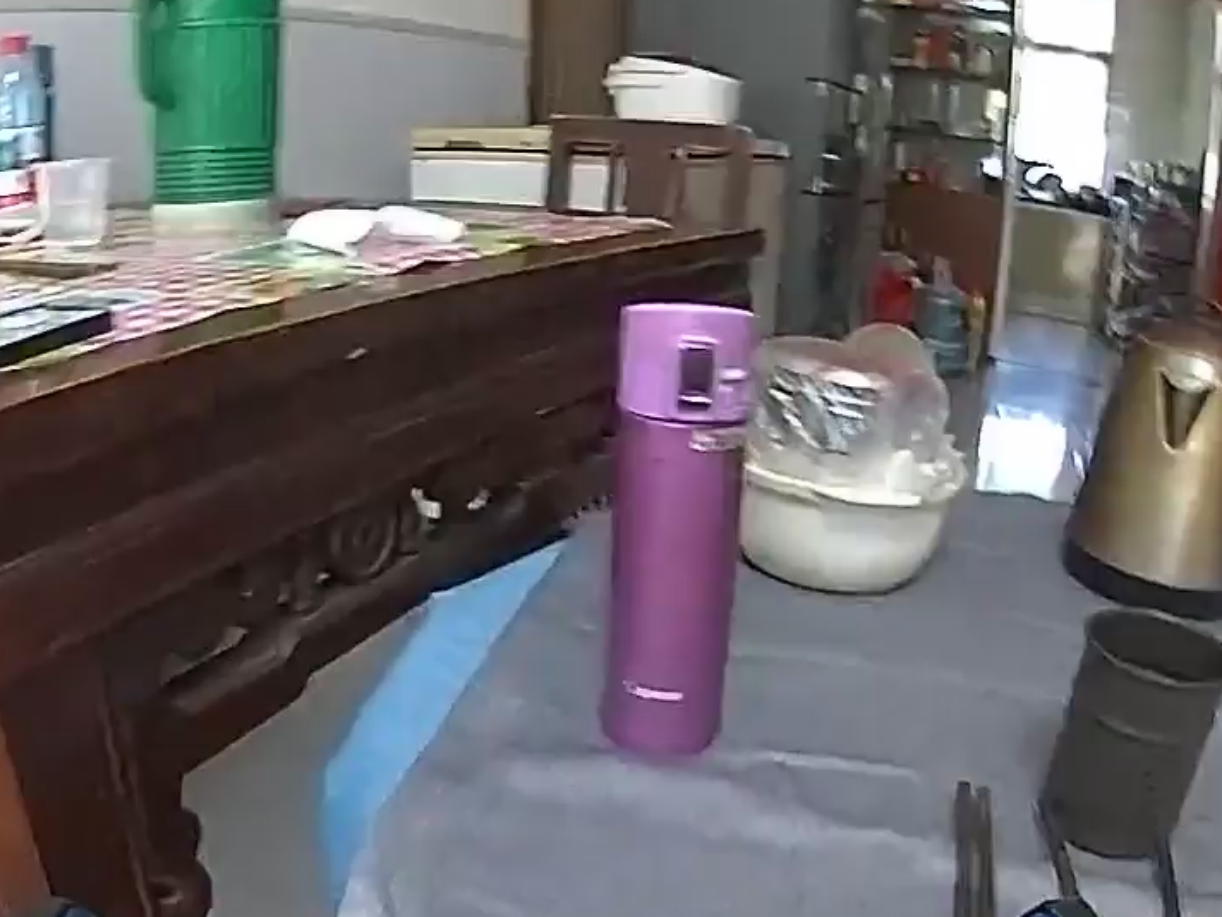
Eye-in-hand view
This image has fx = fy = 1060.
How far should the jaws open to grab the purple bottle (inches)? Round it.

2 inches

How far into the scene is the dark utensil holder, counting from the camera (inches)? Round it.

17 inches

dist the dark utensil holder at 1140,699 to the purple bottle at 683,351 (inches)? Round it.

10 inches

